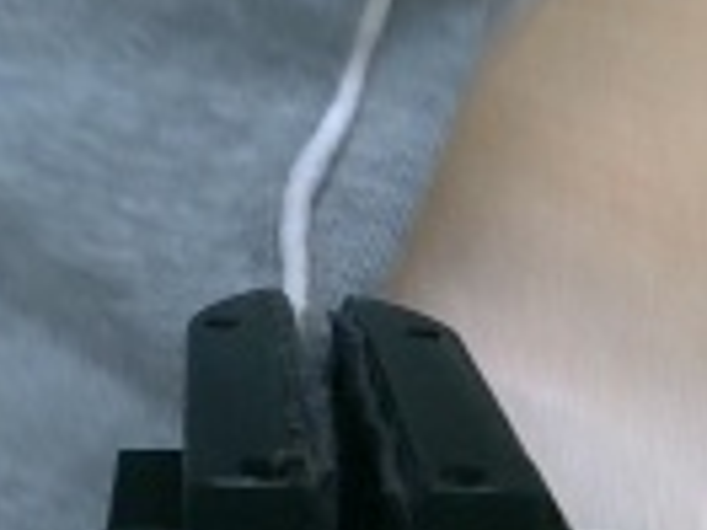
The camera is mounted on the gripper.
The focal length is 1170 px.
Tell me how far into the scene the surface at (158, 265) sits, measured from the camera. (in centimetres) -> 11.5 cm
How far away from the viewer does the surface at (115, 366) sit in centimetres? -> 10.8 cm
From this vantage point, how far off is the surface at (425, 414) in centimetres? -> 8.5 cm
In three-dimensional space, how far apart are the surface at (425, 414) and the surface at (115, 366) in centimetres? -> 3.6 cm
